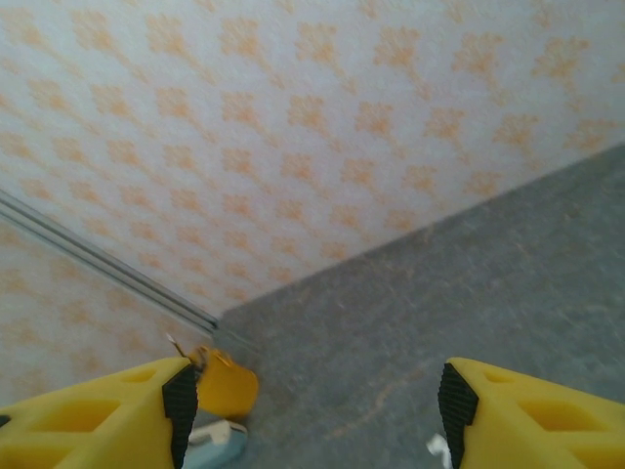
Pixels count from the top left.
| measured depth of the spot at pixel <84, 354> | 734 mm |
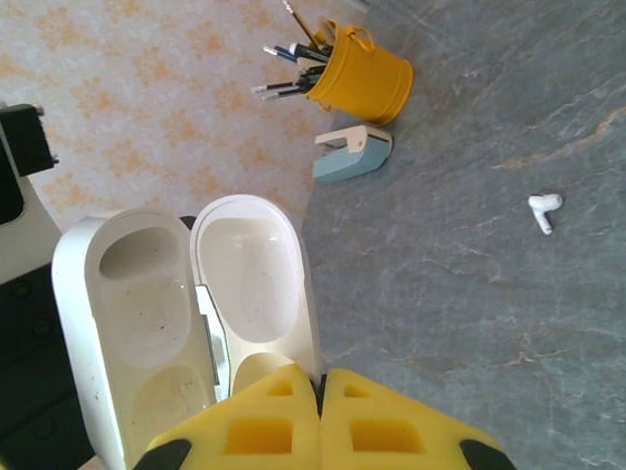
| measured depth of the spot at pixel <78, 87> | 619 mm |
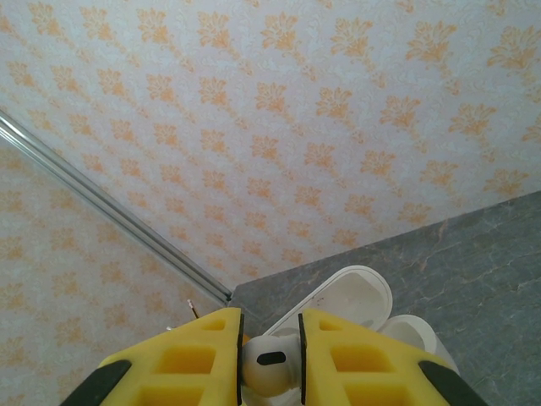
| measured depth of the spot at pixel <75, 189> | 742 mm |
